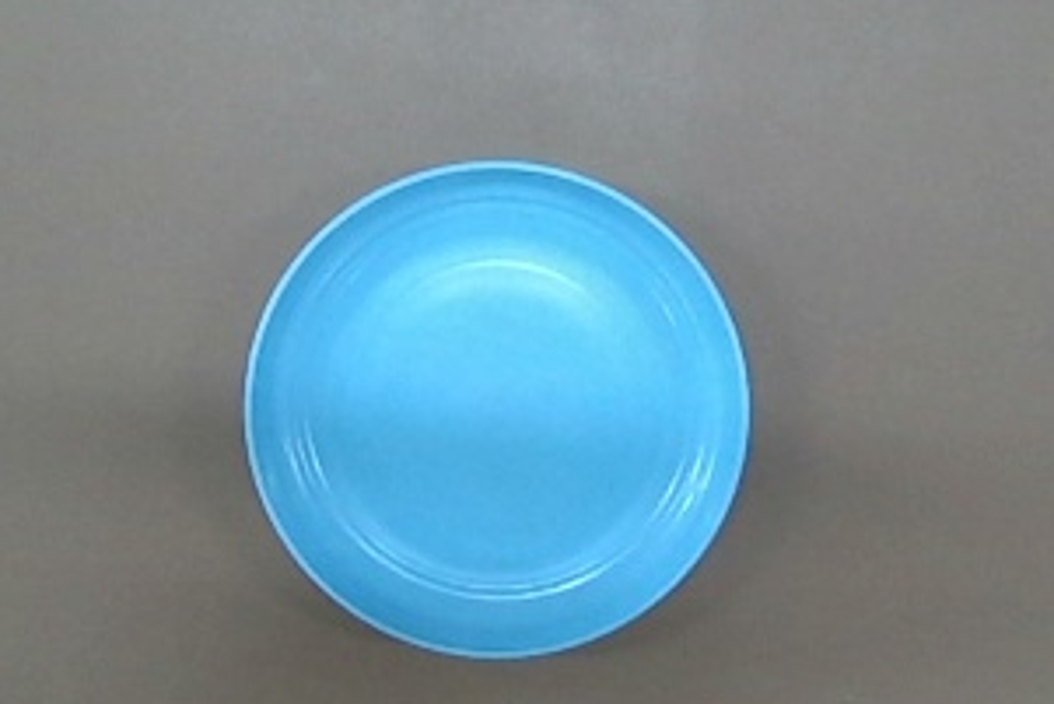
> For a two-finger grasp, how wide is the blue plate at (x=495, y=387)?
196 mm
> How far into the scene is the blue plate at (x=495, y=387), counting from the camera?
549 mm
